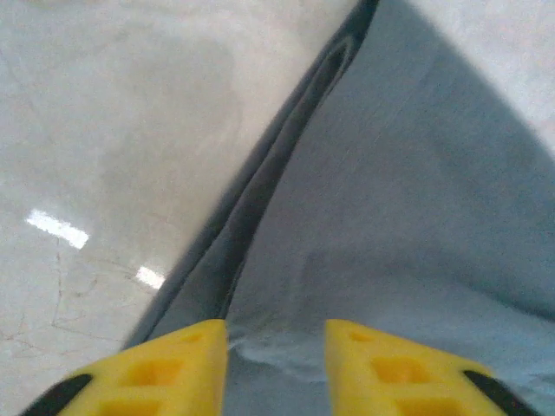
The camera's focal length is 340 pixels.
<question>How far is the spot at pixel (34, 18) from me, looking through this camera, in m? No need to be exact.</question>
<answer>It's about 0.09 m away.</answer>
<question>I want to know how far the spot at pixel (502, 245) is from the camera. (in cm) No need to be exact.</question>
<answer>I'd say 15 cm.</answer>
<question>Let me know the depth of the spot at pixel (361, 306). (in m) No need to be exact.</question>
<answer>Maybe 0.14 m.</answer>
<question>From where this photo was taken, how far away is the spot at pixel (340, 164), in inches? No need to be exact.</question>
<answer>The spot at pixel (340, 164) sits about 5 in away.</answer>
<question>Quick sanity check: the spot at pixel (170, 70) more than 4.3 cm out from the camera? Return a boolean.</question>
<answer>true</answer>
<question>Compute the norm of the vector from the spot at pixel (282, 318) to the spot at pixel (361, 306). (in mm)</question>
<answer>Roughly 34 mm.</answer>
